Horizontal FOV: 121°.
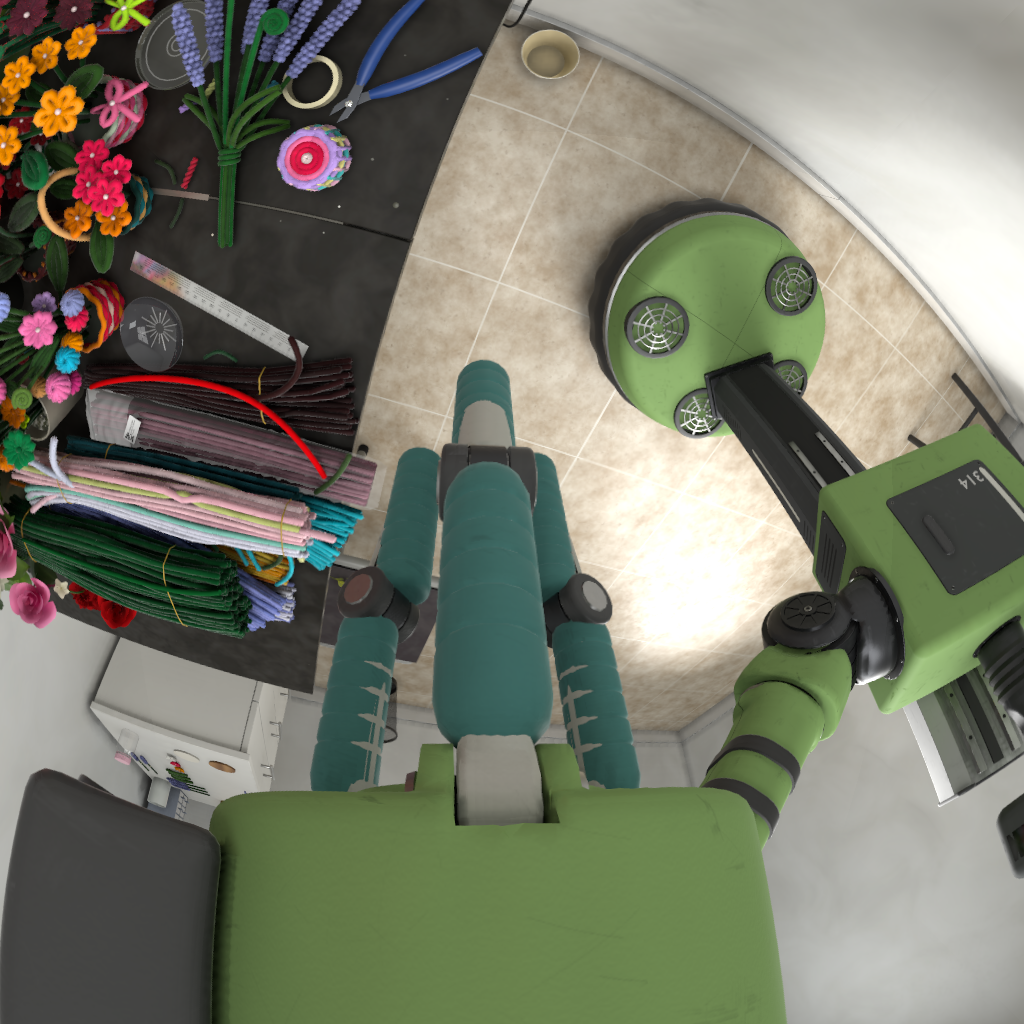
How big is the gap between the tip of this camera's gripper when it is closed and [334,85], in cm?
34.8

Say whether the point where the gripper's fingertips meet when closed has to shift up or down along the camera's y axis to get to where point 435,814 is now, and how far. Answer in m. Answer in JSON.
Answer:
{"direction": "down", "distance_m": 0.038}

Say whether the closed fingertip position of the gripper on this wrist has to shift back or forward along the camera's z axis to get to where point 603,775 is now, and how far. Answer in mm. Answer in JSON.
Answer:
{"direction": "back", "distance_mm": 47}

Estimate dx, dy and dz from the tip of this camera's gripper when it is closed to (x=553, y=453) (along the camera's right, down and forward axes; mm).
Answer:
(130, -158, 1270)

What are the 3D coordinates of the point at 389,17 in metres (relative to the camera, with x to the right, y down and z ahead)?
(-0.091, -0.368, 0.217)

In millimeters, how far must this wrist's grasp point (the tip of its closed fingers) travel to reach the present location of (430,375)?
1155

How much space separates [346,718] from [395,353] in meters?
1.197

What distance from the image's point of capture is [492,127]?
80.9cm

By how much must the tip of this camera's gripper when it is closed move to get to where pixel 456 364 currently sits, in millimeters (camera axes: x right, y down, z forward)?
(-133, -365, 1068)

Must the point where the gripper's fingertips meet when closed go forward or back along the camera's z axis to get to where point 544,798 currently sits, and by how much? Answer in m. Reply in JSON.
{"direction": "back", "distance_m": 0.088}

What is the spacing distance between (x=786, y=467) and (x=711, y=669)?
6.488 feet

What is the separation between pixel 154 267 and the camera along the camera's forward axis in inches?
12.80

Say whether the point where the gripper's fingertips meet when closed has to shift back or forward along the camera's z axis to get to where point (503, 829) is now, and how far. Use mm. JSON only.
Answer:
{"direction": "back", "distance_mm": 96}

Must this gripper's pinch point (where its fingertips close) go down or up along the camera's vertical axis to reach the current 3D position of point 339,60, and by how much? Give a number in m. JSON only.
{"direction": "up", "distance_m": 0.330}

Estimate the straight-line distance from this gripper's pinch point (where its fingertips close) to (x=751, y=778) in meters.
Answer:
0.294

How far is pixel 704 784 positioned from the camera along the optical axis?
29.1cm

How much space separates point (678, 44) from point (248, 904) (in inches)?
38.88

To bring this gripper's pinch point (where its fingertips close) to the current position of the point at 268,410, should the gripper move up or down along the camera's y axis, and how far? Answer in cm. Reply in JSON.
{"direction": "up", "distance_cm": 8.3}

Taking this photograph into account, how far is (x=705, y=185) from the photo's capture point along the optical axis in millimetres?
892

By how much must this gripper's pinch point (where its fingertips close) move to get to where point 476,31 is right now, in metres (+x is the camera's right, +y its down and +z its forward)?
(-0.017, -0.343, 0.102)
